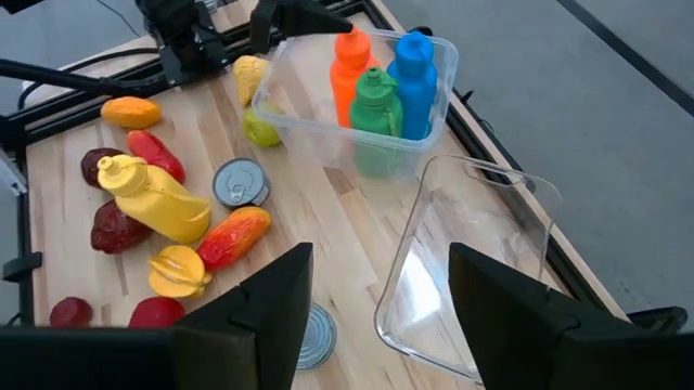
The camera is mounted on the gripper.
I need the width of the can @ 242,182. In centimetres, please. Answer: 9.1cm.
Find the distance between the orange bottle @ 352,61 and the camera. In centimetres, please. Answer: 46.1cm.
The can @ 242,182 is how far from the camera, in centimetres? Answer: 56.2cm.
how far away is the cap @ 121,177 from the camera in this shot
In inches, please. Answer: 15.9in.
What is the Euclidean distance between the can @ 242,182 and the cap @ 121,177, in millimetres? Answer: 183mm.
